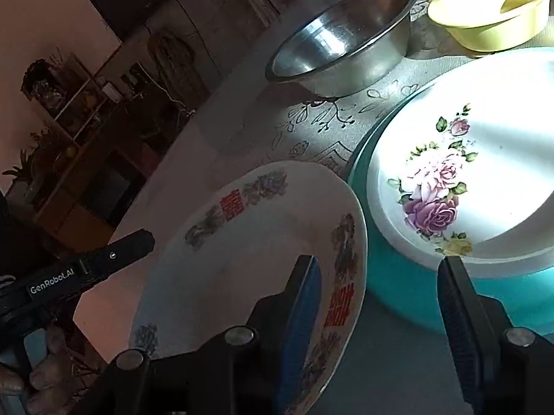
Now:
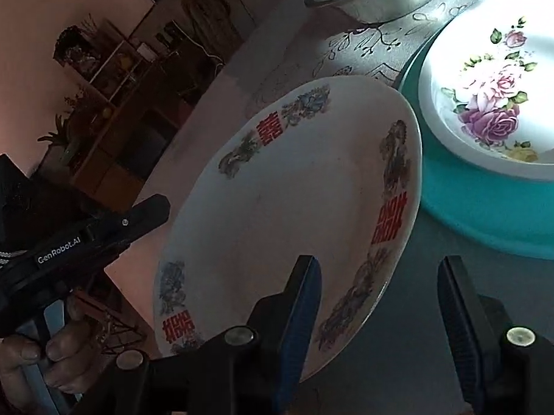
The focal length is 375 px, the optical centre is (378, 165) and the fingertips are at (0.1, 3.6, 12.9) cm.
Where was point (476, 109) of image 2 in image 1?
[419, 199]
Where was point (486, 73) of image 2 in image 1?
[431, 162]
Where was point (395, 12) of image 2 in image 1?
[351, 88]
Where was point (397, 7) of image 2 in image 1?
[353, 84]
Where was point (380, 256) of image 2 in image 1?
[332, 339]
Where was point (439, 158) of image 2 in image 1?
[384, 251]
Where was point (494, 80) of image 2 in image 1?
[437, 169]
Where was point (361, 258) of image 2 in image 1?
[316, 338]
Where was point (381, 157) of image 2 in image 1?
[332, 246]
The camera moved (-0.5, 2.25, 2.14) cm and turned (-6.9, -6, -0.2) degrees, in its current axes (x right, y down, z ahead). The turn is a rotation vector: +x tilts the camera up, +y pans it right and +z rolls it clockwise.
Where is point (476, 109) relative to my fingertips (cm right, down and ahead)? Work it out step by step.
Match in image 1: (419, 199)
Lens distortion: small
Corrected for the turn = (419, 199) rotated by (6.9, 6, 0.2) degrees = (459, 154)
Disparity in y = 154 - 109 = 45 px
Pixels from centre = 154 - 165 = -11 px
Depth = (focal length × move down - pixels from centre × move ahead) / disparity = (375 × 2.25 - (-11) × 2.14) / 45 = (843.75 - (-23.54)) / 45 = 867.29 / 45 = 19.3 cm
Right of the camera ≈ 5.2 cm
Down from the camera ≈ -3.0 cm
From the fingertips = (right, down, depth) - fingertips = (5.2, -3.0, 19.3) - (0.1, 3.6, 12.9) = (5.1, -6.6, 6.4) cm
Would the fingertips close on that exact spot? no
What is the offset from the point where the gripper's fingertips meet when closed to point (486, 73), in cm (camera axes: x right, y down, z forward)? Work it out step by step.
Match in image 1: (431, 162)
Lens distortion: too large to triangulate
Depth by eye ≈ 19.7 cm
Right of the camera ≈ 6.0 cm
Down from the camera ≈ -5.1 cm
From the fingertips = (right, down, depth) - fingertips = (6.0, -5.1, 19.7) - (0.1, 3.6, 12.9) = (5.9, -8.7, 6.8) cm
Would the fingertips close on that exact spot? no
